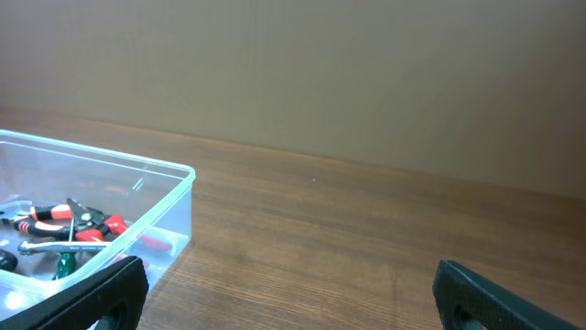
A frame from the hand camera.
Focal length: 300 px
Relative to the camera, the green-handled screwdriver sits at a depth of 30.5 centimeters.
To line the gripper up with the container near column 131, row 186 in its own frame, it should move 20.2 centimeters left and 10.9 centimeters down.
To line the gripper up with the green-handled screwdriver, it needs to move 23.2 centimeters left.
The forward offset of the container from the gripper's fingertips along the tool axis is 25.4 centimeters.
